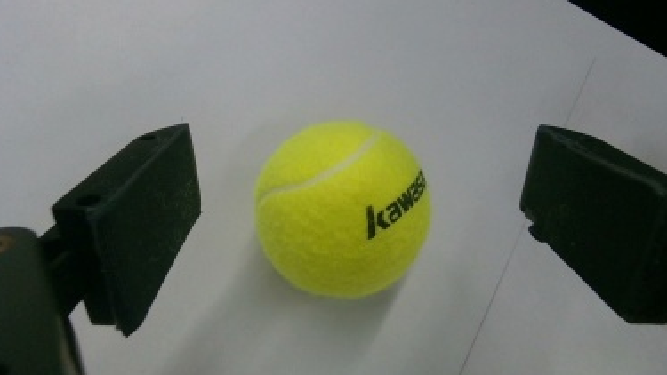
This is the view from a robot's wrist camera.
<question>Let's figure out how wide the yellow-green tennis ball @ (342, 208) is.</question>
<answer>6.1 centimeters.</answer>
<question>Report the depth value at the yellow-green tennis ball @ (342, 208).</question>
<answer>11.7 centimeters.</answer>
